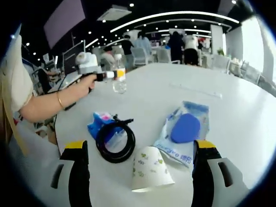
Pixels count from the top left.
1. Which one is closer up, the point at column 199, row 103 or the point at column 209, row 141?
I'd say the point at column 209, row 141.
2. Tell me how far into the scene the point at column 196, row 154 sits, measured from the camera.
6.8cm, roughly.
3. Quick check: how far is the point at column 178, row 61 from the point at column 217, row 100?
~212.3cm
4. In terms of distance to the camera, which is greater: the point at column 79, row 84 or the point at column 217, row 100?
It would be the point at column 217, row 100.
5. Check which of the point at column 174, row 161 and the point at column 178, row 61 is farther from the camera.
The point at column 178, row 61 lies farther out.
